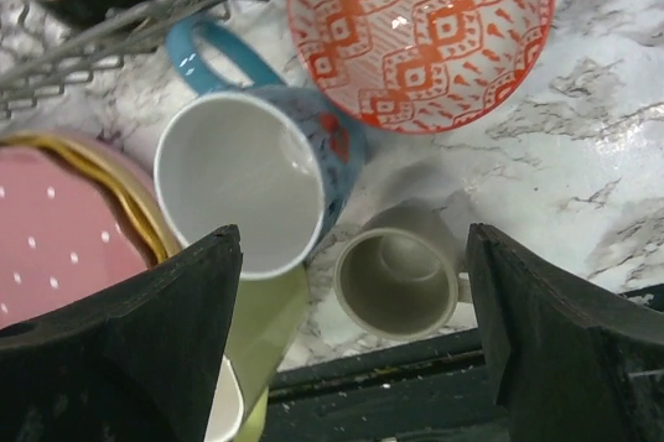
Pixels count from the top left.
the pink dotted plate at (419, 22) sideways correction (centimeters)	3.0 right
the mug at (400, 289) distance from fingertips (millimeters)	154
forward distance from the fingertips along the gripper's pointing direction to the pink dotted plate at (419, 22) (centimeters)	14.5
